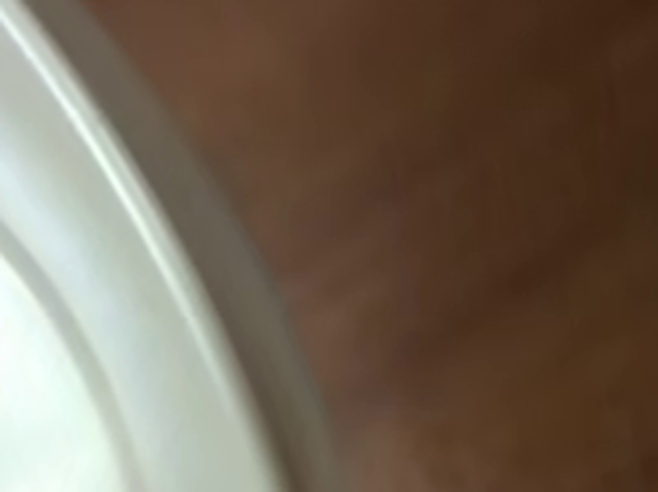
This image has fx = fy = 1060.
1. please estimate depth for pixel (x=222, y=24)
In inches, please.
13in.
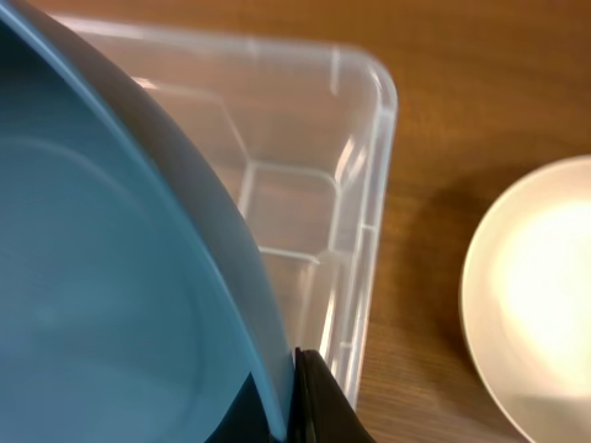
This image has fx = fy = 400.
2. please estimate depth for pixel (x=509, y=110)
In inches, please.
13in.
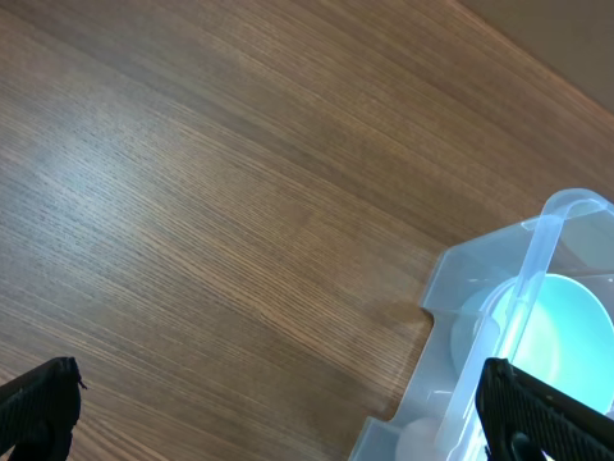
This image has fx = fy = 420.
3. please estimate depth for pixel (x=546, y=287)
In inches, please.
13in.
